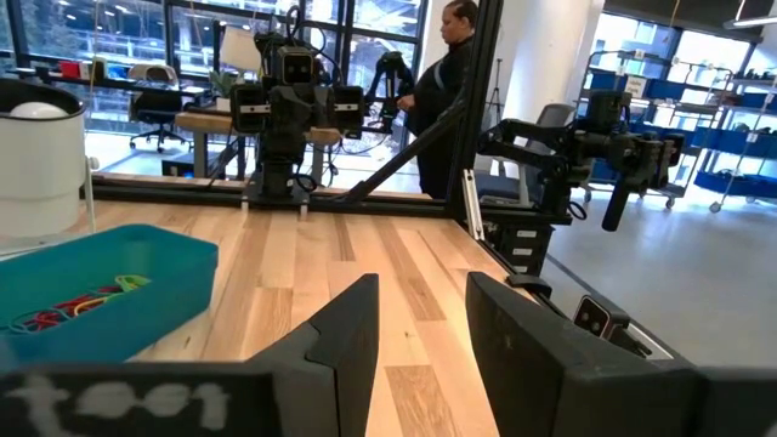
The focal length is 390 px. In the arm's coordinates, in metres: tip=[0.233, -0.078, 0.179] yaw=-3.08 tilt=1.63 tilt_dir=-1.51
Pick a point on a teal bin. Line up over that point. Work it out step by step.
Teal bin: at (52, 274)
Where the gripper would land: below the image
Error right in the image ~ -0.320 m
Error up in the image ~ 0.247 m
Image right, in the arm's axes = (cos(yaw), sin(yaw)) = (cos(-3.08), sin(-3.08)) = (-0.998, -0.062)
Image up, in the arm's axes = (-sin(yaw), cos(yaw)) = (0.062, -0.998)
Move = error right * image right + error up * image up = -0.320 * (-0.998, -0.062) + 0.247 * (0.062, -0.998) = (0.335, -0.227) m
Goal = tip + move = (0.233, -0.078) + (0.335, -0.227) = (0.568, -0.305) m
Distance to move = sqrt(0.335**2 + (-0.227)**2) = 0.405 m
Lined up to begin with (within 0.02 m)? 0.405 >= 0.02, so no
